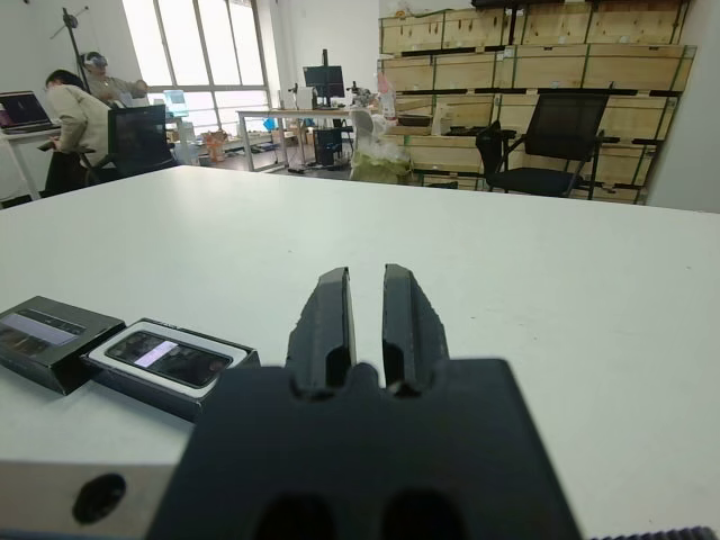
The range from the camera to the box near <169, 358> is 0.22 m.
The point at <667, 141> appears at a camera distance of 2.13 m.
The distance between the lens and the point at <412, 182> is 2.93 m.
